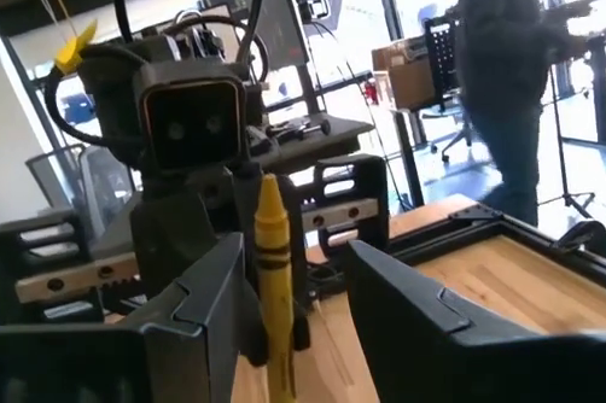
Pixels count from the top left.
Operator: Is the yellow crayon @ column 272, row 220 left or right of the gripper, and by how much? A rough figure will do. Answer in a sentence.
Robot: Seen from the wrist camera, the yellow crayon is offset from the fingertips by 0.01 m left.
